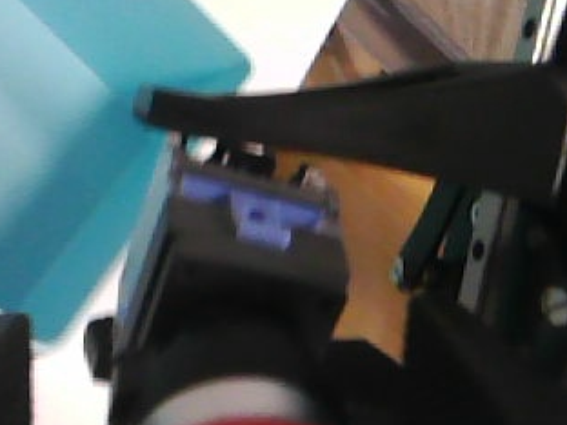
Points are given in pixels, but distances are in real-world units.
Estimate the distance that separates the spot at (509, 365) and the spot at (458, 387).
roughly 0.006 metres
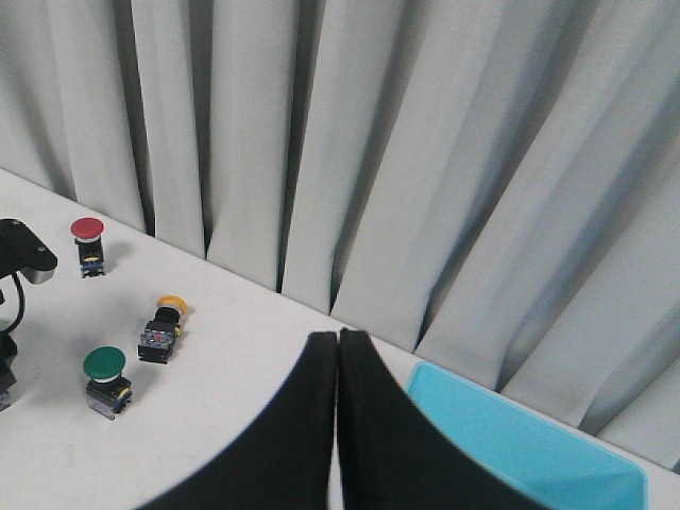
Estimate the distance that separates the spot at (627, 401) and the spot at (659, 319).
roughly 0.165 metres
